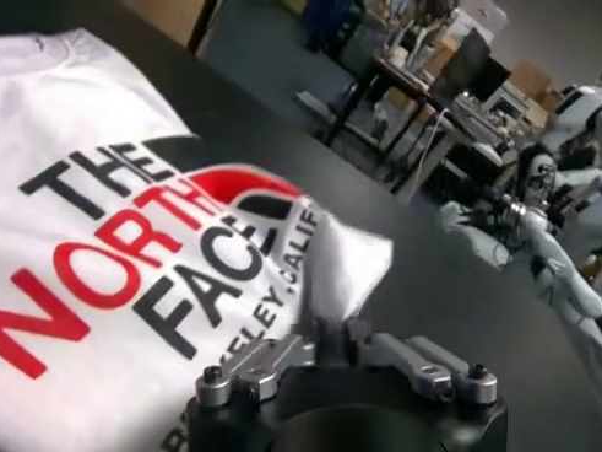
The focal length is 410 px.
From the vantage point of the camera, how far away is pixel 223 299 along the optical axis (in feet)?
0.80

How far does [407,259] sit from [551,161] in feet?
7.79

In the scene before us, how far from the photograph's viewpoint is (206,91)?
44.8 cm

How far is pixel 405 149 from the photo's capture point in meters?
3.87

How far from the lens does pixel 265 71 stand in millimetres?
3650

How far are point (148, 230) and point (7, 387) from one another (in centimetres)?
10.1

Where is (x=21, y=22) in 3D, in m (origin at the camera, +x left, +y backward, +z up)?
(0.236, -0.348, 0.171)

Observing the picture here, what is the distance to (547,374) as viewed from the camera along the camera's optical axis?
1.289 feet

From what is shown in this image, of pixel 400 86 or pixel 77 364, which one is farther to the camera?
pixel 400 86

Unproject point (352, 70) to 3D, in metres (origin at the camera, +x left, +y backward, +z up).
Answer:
(-0.764, -5.982, 2.293)

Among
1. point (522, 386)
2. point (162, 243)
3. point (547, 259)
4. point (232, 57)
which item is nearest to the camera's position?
point (162, 243)

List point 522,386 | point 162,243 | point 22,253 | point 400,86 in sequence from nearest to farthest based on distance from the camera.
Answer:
point 22,253, point 162,243, point 522,386, point 400,86

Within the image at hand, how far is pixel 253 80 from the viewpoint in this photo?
3286 millimetres

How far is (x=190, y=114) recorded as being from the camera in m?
0.39

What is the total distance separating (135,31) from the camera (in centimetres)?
46.4

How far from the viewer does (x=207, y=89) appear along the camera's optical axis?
0.46 meters

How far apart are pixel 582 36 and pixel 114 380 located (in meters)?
7.92

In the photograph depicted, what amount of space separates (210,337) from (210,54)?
331.8cm

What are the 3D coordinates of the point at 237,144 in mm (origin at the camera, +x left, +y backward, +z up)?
(62, -397, 79)

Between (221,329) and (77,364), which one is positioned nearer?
(77,364)

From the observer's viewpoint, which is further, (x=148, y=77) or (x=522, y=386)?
(x=148, y=77)

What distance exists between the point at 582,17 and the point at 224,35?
559.0 cm

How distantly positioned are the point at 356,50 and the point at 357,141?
9.585 feet
